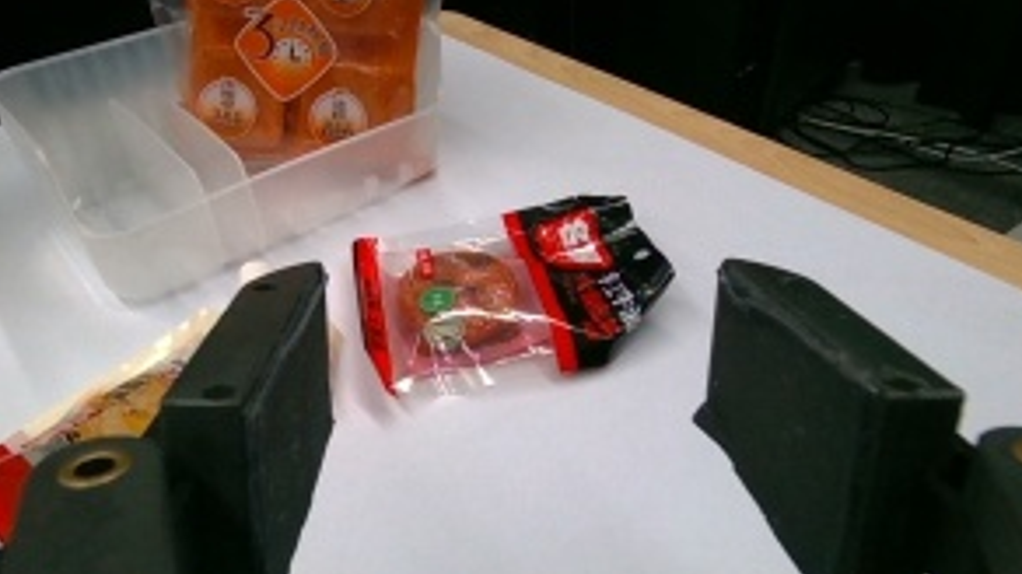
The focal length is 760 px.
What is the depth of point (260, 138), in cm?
46.9
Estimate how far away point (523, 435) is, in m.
0.322
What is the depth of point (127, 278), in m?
0.385
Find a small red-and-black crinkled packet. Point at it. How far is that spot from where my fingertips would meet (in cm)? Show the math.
Where the fingertips would meet: at (517, 307), depth ≈ 11.2 cm
Small red-and-black crinkled packet: at (537, 281), depth ≈ 37.2 cm
Ahead = object depth - fingertip depth = 37.2 - 11.2 = 26.0 cm
Right of the fingertips ≈ 3.0 cm
Down from the fingertips ≈ 0.3 cm
Distance = sqrt(ahead^2 + right^2 + down^2) = sqrt(26.0^2 + 3.0^2 + 0.3^2) = 26.2 cm
